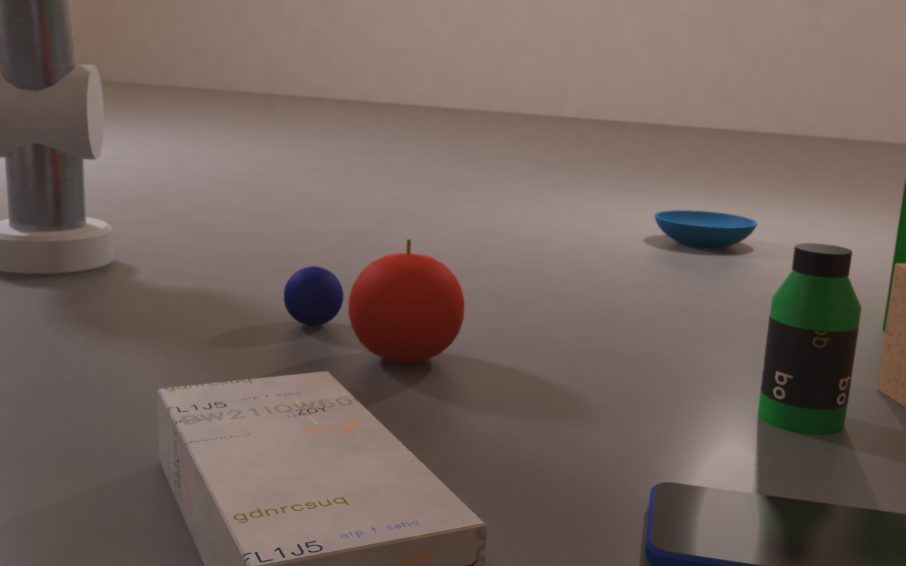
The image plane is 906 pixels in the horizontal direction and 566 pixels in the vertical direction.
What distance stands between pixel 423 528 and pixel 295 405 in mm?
129

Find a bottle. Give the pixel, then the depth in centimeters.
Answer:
(811,344), 53.0 centimeters

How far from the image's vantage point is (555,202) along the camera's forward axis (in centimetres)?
134.8

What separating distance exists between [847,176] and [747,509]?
1561 mm

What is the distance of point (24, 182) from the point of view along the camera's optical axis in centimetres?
81.2

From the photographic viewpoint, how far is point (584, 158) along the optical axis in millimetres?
1941

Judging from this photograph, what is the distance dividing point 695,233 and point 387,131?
4.708 ft

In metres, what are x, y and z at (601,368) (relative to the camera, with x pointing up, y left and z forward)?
(-0.056, -0.097, 0.639)

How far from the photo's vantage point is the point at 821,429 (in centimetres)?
54.0

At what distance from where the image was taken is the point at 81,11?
14.270 feet

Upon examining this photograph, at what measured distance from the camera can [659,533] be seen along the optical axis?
0.403 m

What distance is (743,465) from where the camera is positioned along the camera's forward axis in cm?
49.6

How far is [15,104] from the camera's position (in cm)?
78.8

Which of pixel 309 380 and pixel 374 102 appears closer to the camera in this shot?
pixel 309 380

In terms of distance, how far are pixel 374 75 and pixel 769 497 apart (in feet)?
10.863

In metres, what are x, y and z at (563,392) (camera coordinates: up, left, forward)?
(-0.066, -0.067, 0.591)

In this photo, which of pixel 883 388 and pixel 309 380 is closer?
pixel 309 380

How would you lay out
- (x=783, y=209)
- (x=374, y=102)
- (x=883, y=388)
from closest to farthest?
(x=883, y=388)
(x=783, y=209)
(x=374, y=102)
